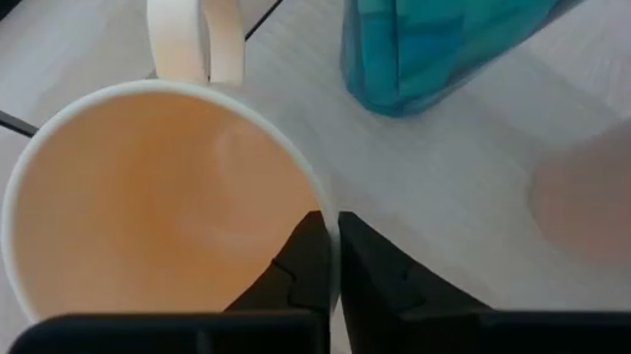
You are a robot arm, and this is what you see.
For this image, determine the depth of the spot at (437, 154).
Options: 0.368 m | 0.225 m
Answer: 0.225 m
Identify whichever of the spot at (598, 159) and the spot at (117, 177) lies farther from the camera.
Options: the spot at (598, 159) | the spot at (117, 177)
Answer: the spot at (598, 159)
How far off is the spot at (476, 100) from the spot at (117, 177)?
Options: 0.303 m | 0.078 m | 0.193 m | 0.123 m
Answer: 0.193 m
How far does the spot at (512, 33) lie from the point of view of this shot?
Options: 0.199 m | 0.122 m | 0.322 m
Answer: 0.122 m
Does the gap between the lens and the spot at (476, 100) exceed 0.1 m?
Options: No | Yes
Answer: Yes
